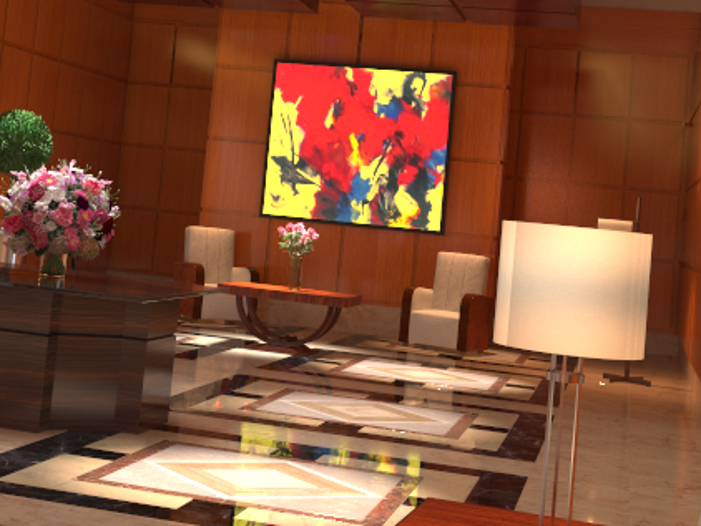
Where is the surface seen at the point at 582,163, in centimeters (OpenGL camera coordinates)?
(272, 119, -1764)

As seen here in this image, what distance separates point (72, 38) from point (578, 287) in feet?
46.1

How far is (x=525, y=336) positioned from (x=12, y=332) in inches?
184

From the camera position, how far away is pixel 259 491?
665cm

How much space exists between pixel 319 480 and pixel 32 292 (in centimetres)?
174

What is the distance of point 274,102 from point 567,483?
349 inches

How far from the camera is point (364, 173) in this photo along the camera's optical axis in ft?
51.9

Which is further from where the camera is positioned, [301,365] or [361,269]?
[361,269]

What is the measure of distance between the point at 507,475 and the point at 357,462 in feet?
2.55

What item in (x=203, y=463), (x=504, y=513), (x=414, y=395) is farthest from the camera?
(x=414, y=395)

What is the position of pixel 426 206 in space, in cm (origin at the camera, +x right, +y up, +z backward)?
(79, 60, -1572)

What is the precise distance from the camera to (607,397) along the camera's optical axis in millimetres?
12233

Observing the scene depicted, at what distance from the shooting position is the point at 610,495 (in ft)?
25.0

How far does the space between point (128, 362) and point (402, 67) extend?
859 centimetres

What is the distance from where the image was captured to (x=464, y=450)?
8540mm

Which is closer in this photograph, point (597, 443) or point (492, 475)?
point (492, 475)

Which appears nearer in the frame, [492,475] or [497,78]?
[492,475]

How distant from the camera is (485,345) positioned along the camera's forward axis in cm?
1505

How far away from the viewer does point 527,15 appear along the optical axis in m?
14.0

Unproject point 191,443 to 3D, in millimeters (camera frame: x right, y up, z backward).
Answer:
(-821, -924, -7711)

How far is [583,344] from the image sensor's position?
3.30 m

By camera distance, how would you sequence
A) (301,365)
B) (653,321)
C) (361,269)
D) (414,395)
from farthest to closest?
(653,321) → (361,269) → (301,365) → (414,395)

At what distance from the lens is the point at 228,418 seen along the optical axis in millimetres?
8721
